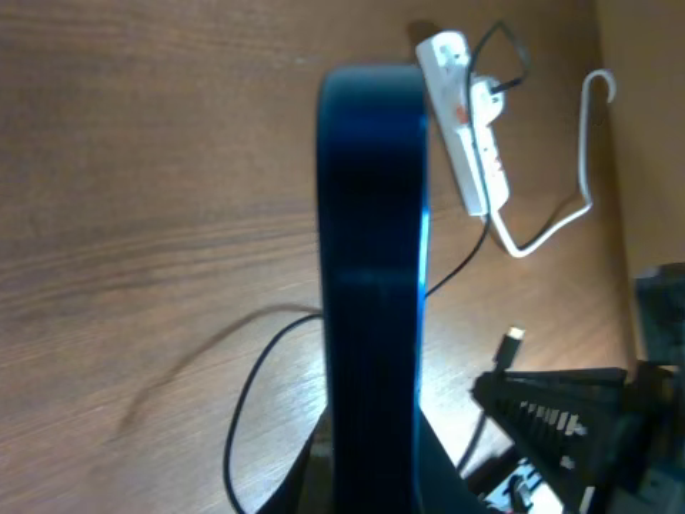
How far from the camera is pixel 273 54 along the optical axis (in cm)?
39.9

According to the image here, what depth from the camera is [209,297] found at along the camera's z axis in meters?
0.361

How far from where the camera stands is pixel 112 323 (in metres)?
0.322

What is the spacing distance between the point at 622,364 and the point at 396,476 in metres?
0.915

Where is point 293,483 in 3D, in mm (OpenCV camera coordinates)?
(-7, 32, 66)

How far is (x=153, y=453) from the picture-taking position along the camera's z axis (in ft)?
1.098

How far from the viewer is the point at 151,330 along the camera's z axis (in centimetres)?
33.6

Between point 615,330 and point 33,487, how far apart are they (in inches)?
33.03

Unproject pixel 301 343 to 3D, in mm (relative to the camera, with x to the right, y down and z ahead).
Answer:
(-35, 75, 408)

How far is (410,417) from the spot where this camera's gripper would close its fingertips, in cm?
3.8

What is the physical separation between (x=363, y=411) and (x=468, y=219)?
513 millimetres

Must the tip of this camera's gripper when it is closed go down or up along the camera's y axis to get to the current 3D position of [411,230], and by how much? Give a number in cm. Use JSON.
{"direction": "up", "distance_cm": 3.7}

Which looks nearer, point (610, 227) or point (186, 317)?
point (186, 317)

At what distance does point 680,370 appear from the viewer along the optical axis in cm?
19.9

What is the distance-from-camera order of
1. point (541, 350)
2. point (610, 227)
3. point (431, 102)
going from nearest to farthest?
1. point (431, 102)
2. point (541, 350)
3. point (610, 227)

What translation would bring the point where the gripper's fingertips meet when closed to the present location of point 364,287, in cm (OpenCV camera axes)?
(-0.4, -3.0, -4.0)

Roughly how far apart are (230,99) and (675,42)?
0.735m

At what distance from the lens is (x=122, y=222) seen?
32.7 cm

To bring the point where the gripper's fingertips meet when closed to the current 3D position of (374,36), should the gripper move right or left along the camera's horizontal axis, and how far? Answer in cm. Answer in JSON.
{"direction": "right", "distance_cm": 2.7}

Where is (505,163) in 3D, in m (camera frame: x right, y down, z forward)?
(0.216, -0.123, 0.597)

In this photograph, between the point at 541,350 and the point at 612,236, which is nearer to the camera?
the point at 541,350

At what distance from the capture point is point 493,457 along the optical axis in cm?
56.4

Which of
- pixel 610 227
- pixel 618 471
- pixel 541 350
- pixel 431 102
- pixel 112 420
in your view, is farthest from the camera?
pixel 610 227

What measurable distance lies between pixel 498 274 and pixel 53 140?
0.483m

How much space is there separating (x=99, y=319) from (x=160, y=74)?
177 millimetres

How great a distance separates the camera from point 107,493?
31.7cm

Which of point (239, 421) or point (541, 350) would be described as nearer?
point (239, 421)
